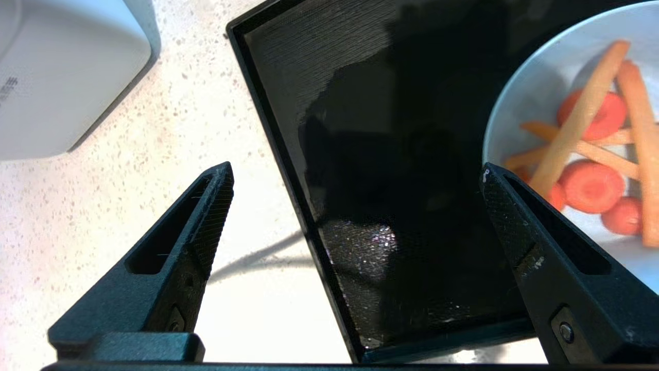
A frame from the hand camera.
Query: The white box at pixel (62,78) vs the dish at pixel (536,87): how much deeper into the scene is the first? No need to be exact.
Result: Depth difference is 51 millimetres.
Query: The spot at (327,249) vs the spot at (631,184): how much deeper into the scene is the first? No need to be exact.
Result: Depth difference is 68 millimetres.
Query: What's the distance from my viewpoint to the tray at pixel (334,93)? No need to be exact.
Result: 219 millimetres, roughly.
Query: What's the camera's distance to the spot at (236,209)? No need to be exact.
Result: Around 250 millimetres.
